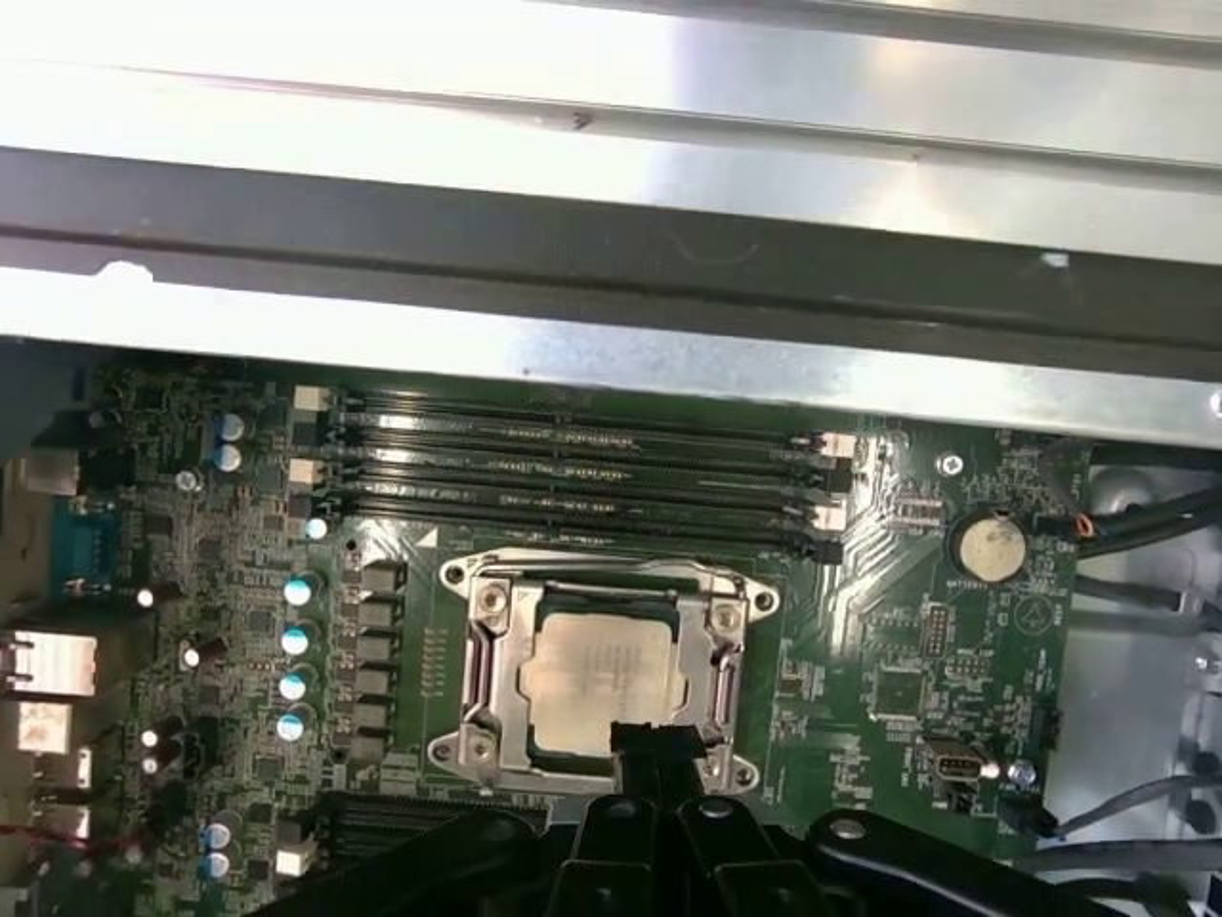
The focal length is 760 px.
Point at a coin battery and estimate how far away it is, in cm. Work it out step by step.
Location: (988, 547)
Edges: (960, 517), (1017, 574)
Span in the image = sqrt((1017 - 960)^2 + (574 - 517)^2) = 81 px
Physical span ≈ 2.4 cm
Distance from the camera = focal length * physical span / span in the image = 760 * 2.4 / 81 = 22.5 cm
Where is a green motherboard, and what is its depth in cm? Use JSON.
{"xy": [212, 554], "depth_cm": 23.1}
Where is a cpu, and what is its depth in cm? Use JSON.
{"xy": [596, 673], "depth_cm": 22.7}
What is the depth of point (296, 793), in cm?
23.7
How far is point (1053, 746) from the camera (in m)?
0.235
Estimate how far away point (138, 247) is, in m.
0.077
